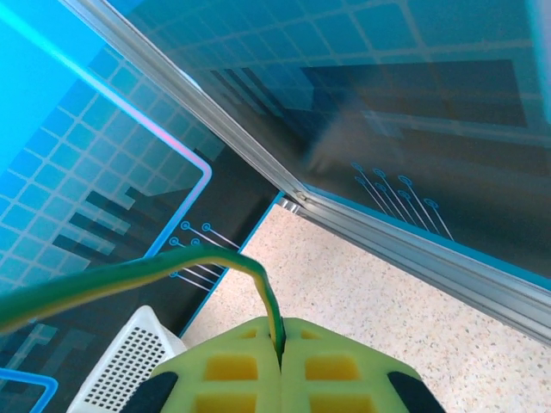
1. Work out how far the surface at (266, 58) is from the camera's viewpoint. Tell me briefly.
318 mm from the camera.
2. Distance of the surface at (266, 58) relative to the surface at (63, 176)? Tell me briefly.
Looks like 378 mm.
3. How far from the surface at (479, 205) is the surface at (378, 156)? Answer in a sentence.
The distance is about 106 mm.
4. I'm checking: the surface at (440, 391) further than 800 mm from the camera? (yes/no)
no
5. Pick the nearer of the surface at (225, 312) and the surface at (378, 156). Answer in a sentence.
I'd say the surface at (378, 156).
